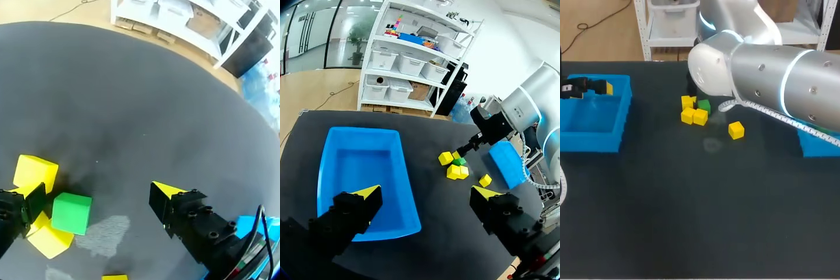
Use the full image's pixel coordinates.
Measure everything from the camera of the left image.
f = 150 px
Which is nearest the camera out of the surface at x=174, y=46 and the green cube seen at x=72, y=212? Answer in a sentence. That would be the green cube seen at x=72, y=212.
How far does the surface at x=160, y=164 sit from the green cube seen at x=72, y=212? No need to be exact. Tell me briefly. 0.09 m or so.
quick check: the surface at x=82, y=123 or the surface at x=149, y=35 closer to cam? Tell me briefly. The surface at x=82, y=123, I think.
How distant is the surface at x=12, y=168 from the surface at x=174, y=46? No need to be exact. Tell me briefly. Straight line: 1.41 m.
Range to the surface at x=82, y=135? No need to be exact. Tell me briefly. Close to 0.13 m.
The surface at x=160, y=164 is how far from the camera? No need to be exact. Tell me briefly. Around 0.15 m.
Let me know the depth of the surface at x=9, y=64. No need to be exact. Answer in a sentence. It's about 0.12 m away.
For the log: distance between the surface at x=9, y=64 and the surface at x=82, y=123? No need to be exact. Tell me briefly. Roughly 0.16 m.
